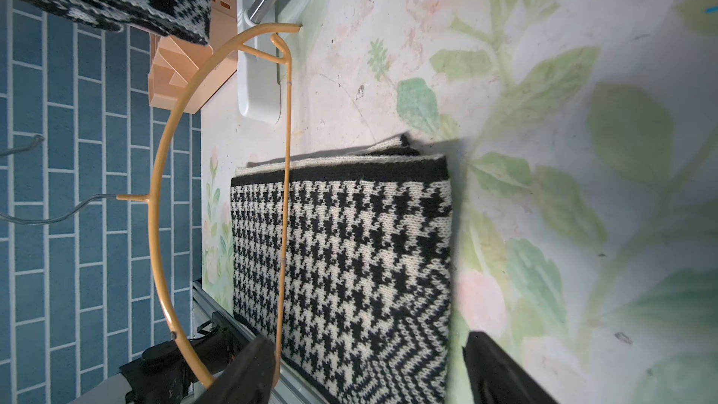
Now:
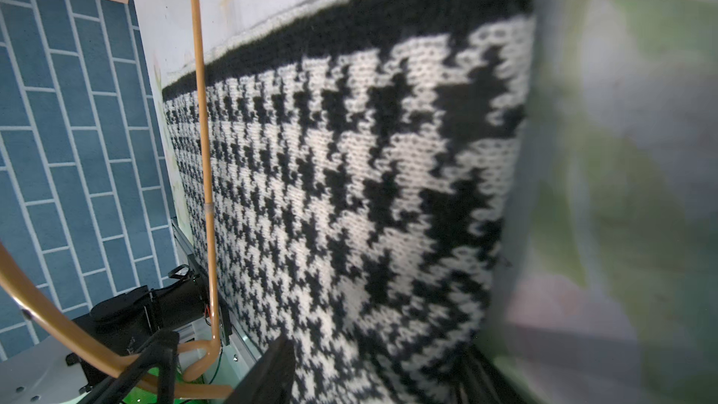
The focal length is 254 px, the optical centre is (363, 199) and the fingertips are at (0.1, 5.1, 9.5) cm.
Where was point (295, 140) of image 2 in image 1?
[352, 215]
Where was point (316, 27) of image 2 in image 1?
[368, 169]
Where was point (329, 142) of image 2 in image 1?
[373, 217]
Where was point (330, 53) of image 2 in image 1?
[375, 180]
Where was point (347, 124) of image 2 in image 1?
[383, 209]
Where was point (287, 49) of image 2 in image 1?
[350, 174]
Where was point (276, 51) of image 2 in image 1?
[343, 173]
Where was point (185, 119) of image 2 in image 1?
[254, 199]
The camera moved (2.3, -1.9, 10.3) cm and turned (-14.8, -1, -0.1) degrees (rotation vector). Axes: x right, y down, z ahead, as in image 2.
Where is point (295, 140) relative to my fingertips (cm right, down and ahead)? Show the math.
In image 1: (352, 215)
Lens distortion: small
Without the rotation = (352, 215) rotated by (14.8, 1, 0.1) degrees = (356, 149)
Parallax in x = 356 - 295 = 61 px
Pixels from centre = 356 - 363 = -7 px
Depth = (focal length × move right - pixels from centre × move ahead) / parallax = (254 × 2.3 - (-7) × 10.3) / 61 = (584.2 - (-72.1)) / 61 = 656.3 / 61 = 10.8 cm
Right of the camera ≈ -2.9 cm
Down from the camera ≈ -2.3 cm
Offset = (right, down, depth) - fingertips = (-2.9, -2.3, 10.8) - (0.1, 5.1, 9.5) = (-3.0, -7.4, 1.3) cm
If I closed now, would that point be between the fingertips? no
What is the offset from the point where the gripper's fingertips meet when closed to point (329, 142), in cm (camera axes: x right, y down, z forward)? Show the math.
In image 1: (373, 217)
Lens distortion: small
Without the rotation = (373, 217) rotated by (14.8, 1, 0.1) degrees = (378, 151)
Parallax in x = 378 - 329 = 49 px
Pixels from centre = 378 - 363 = 15 px
Depth = (focal length × move right - pixels from centre × move ahead) / parallax = (254 × 2.3 - 15 × 10.3) / 49 = (584.2 - 154.5) / 49 = 429.7 / 49 = 8.8 cm
Right of the camera ≈ -1.2 cm
Down from the camera ≈ -1.8 cm
Offset = (right, down, depth) - fingertips = (-1.2, -1.8, 8.8) - (0.1, 5.1, 9.5) = (-1.3, -6.9, -0.7) cm
If I closed now, would that point be between the fingertips? no
